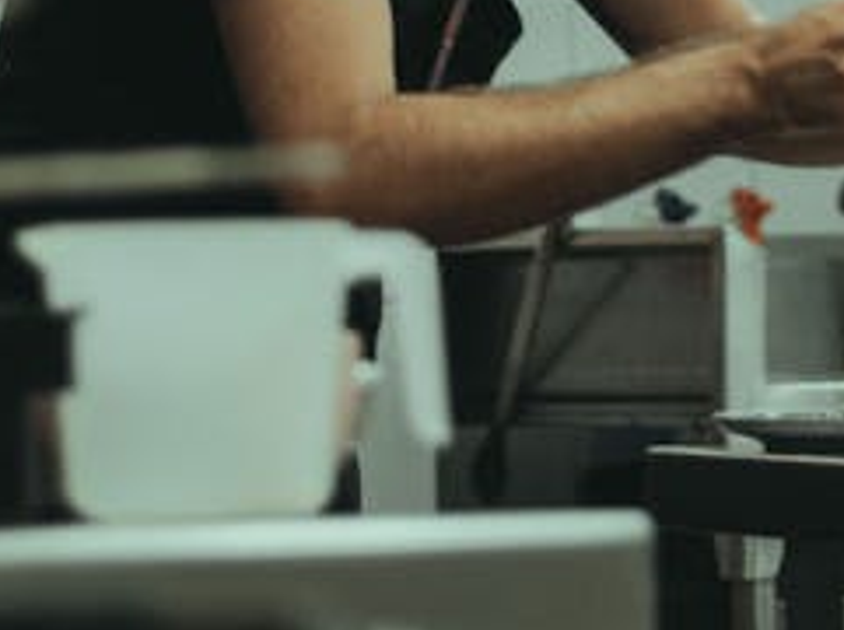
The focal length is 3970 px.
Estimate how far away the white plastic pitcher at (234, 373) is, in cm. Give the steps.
Edge pixels: (58, 408), (451, 408)
Physical size: about 16.3 cm
Size in pixels = 451 - 58 = 393 px
Distance from the camera = focal length * physical size / size in pixels = 3970 * 16.3 / 393 = 164.7 cm
